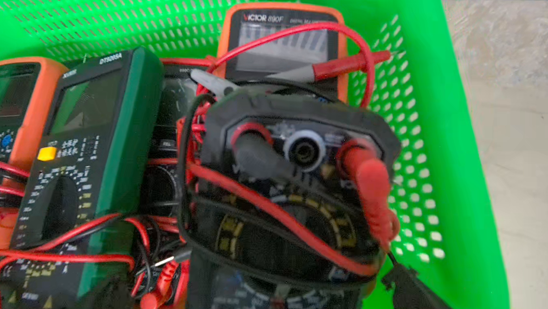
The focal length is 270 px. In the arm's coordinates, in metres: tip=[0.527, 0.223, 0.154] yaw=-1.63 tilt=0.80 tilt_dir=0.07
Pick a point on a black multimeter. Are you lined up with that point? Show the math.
Black multimeter: pixel (271, 242)
Spot straight below the gripper: (260, 289)
Error right in the image ~ 0.004 m
Error up in the image ~ 0.014 m
Image right, in the arm's axes = (cos(yaw), sin(yaw)) = (cos(-1.63), sin(-1.63)) = (-0.059, -0.998)
Image up, in the arm's axes = (-sin(yaw), cos(yaw)) = (0.998, -0.059)
Move = error right * image right + error up * image up = 0.004 * (-0.059, -0.998) + 0.014 * (0.998, -0.059) = (0.014, -0.005) m
New position = tip + move = (0.527, 0.223) + (0.014, -0.005) = (0.541, 0.218) m
Distance to move = sqrt(0.014**2 + (-0.005)**2) = 0.015 m
Lined up (within 0.02 m)? 0.015 < 0.02, so yes
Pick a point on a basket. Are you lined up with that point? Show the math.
Basket: pixel (457, 103)
Spot straight below the gripper: (260, 289)
Error right in the image ~ 0.093 m
Error up in the image ~ 0.075 m
Image right, in the arm's axes = (cos(yaw), sin(yaw)) = (cos(-1.63), sin(-1.63)) = (-0.059, -0.998)
Image up, in the arm's axes = (-sin(yaw), cos(yaw)) = (0.998, -0.059)
Move = error right * image right + error up * image up = 0.093 * (-0.059, -0.998) + 0.075 * (0.998, -0.059) = (0.069, -0.097) m
New position = tip + move = (0.527, 0.223) + (0.069, -0.097) = (0.596, 0.126) m
Distance to move = sqrt(0.069**2 + (-0.097)**2) = 0.119 m
Lined up (within 0.02 m)? 0.119 >= 0.02, so no
